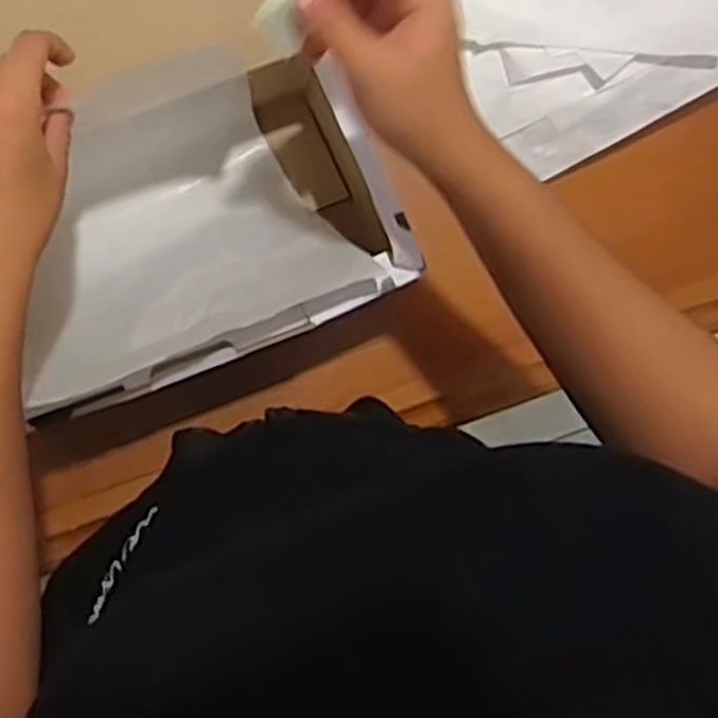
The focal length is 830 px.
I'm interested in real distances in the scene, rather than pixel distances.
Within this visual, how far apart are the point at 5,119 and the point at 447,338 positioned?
1.193 feet

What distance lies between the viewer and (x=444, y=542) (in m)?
0.51

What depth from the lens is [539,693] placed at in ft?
1.64

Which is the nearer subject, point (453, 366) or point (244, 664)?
point (244, 664)

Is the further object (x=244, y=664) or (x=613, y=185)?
(x=613, y=185)

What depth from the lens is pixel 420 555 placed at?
20.16 inches

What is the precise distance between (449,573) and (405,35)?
29.6 centimetres

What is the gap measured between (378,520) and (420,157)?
0.22 m

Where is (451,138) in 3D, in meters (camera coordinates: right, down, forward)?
(0.042, -0.102, 0.385)

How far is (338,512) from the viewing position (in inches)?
20.09

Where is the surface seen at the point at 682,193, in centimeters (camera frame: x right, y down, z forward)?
(22.3, -12.2, 62.9)

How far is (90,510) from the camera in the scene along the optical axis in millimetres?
551

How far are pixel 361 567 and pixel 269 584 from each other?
0.170 ft

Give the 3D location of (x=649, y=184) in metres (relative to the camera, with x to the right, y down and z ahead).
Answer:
(0.200, -0.128, 0.623)

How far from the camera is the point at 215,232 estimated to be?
530 millimetres

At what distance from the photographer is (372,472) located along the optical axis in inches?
20.23

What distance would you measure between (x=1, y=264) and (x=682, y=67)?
0.47m

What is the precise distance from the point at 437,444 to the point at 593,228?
214 mm

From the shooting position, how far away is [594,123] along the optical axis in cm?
57.8

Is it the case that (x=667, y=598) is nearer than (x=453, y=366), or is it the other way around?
(x=667, y=598)

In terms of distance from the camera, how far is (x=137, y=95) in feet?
1.48
